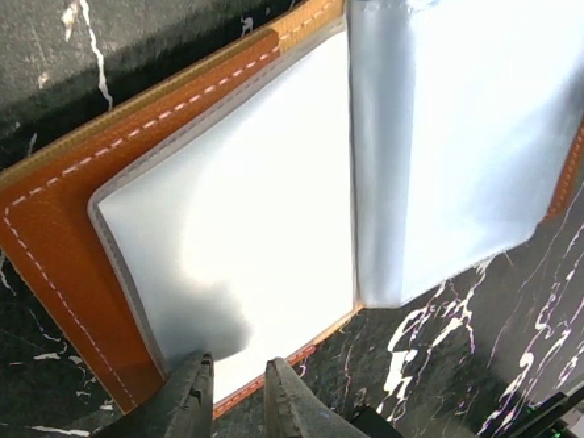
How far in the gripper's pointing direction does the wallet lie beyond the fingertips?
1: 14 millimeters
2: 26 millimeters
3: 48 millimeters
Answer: 2: 26 millimeters
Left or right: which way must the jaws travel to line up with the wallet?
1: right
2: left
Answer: 1: right
